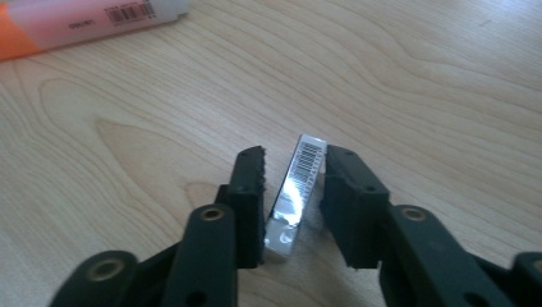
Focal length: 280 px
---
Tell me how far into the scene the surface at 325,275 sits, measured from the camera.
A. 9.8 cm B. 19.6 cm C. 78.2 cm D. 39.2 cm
A. 9.8 cm
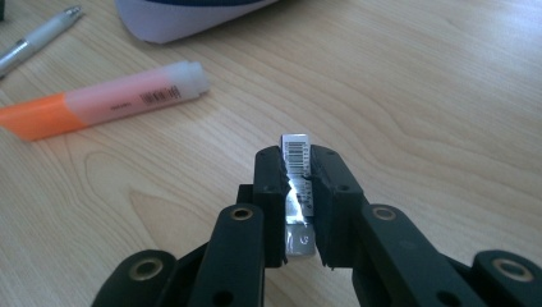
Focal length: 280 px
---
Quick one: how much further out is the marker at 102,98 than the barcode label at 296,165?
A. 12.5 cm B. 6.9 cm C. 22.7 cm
B. 6.9 cm
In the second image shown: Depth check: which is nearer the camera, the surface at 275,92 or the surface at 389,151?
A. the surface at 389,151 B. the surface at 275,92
A. the surface at 389,151
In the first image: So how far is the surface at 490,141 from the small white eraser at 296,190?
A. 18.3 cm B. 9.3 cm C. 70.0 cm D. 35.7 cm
B. 9.3 cm
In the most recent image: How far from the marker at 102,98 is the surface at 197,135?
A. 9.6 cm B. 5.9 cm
B. 5.9 cm
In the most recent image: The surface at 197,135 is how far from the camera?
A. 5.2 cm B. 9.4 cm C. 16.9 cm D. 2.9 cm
C. 16.9 cm
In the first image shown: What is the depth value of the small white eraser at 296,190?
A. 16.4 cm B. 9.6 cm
B. 9.6 cm
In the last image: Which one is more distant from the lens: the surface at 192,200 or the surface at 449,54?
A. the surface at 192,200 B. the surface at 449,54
B. the surface at 449,54
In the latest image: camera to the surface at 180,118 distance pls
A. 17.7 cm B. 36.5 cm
A. 17.7 cm
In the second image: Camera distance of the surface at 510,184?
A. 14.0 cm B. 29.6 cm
A. 14.0 cm
